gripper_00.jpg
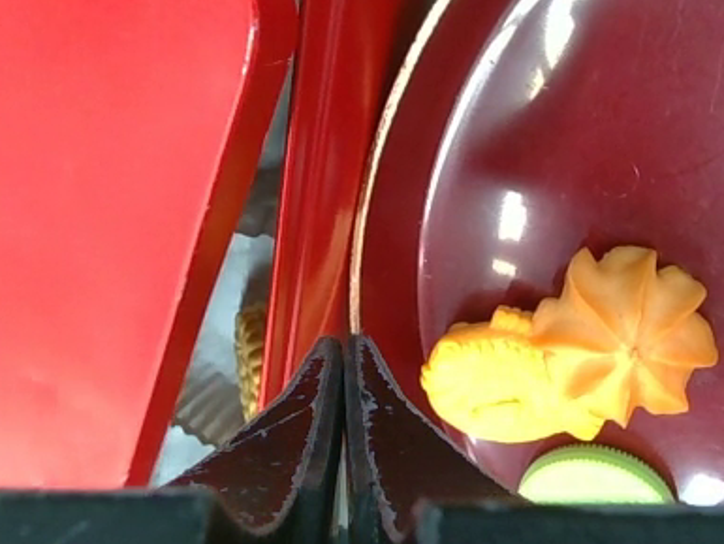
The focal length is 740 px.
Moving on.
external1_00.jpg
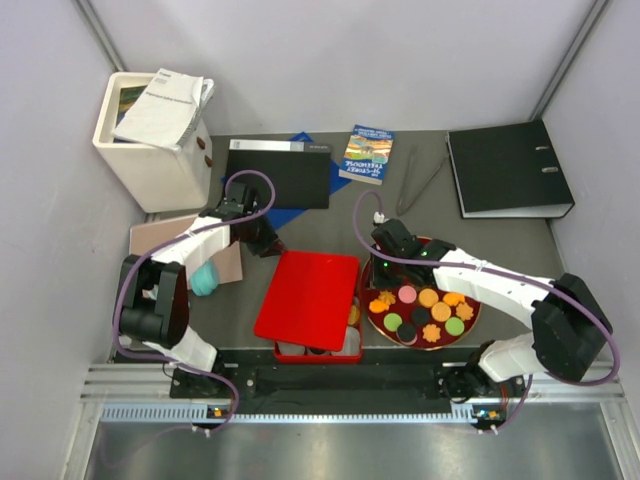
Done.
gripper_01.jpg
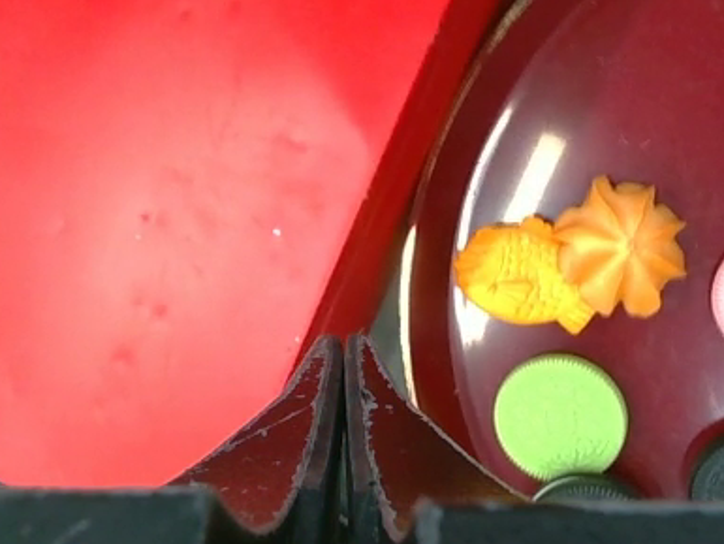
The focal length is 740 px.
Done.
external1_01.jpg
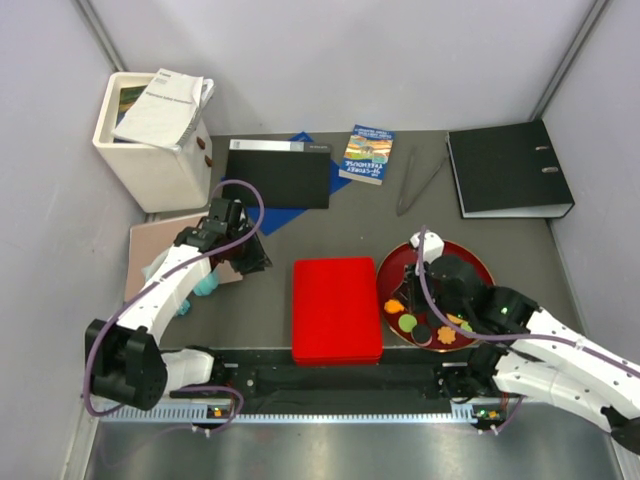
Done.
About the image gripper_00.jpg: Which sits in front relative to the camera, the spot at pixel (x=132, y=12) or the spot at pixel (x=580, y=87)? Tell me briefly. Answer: The spot at pixel (x=132, y=12).
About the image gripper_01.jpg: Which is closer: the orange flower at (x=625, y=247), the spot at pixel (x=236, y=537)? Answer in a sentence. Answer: It's the spot at pixel (x=236, y=537).
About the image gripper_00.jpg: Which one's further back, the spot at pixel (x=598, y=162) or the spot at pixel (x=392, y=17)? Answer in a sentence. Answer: I think the spot at pixel (x=598, y=162).
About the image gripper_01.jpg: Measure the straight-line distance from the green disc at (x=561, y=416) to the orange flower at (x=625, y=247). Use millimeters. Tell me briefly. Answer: About 64mm.
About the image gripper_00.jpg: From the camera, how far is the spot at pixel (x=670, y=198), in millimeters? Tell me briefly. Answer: Somewhere near 173mm.
